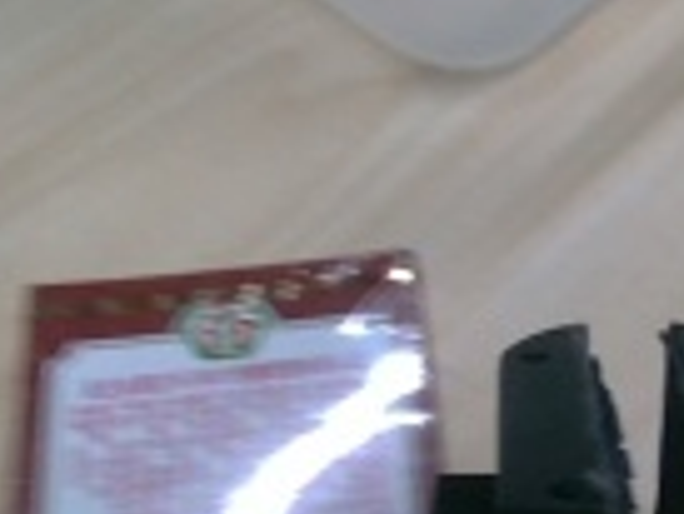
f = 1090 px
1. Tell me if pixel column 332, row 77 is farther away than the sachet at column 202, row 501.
Yes.
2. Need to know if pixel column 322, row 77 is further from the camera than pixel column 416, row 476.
Yes.
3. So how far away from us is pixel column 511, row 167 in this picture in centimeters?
Approximately 21.2cm.
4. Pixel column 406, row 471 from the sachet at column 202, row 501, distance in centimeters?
Approximately 3.3cm.
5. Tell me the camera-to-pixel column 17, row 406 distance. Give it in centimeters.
Approximately 19.1cm.
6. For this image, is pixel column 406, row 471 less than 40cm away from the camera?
Yes.
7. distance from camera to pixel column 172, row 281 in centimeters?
Approximately 20.2cm.
